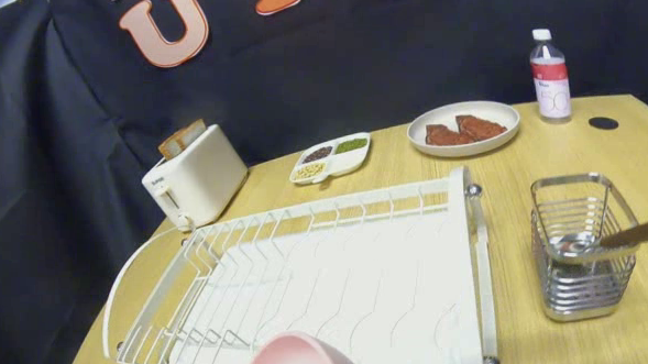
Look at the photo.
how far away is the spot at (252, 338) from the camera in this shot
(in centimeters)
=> 36.9
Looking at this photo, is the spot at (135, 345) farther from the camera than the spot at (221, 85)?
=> no
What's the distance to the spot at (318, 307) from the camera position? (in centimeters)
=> 36.4
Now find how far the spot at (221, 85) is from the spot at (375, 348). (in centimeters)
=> 82.3
